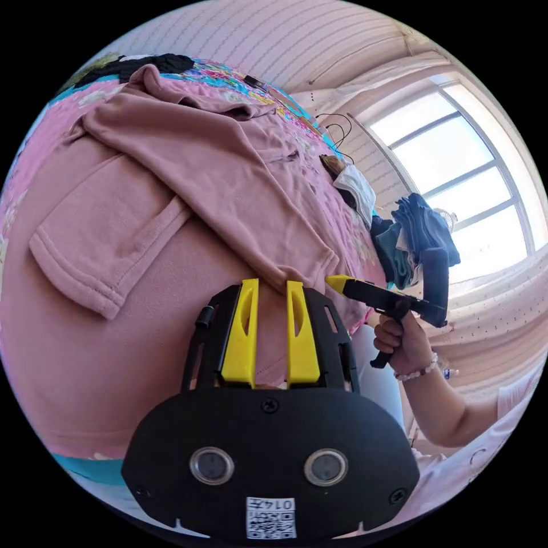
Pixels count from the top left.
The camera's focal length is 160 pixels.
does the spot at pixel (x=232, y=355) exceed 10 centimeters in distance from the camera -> No
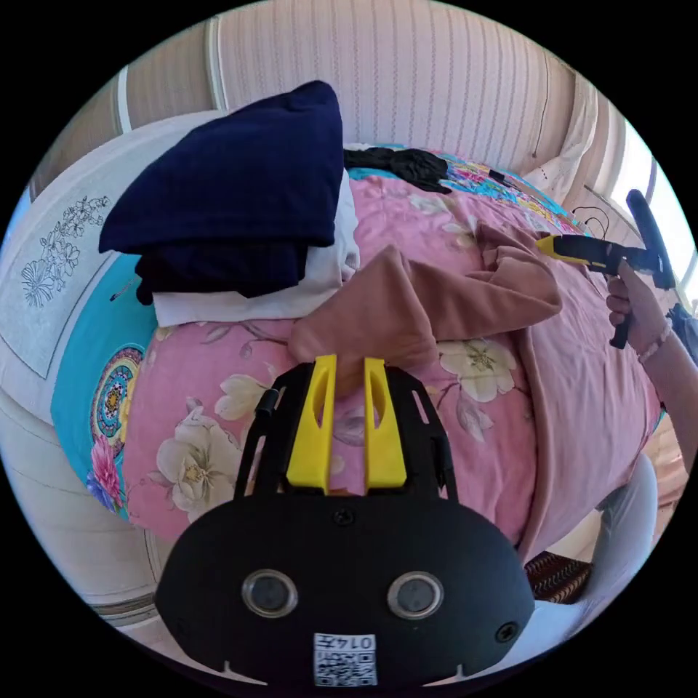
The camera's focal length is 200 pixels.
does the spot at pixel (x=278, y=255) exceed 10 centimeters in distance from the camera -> Yes
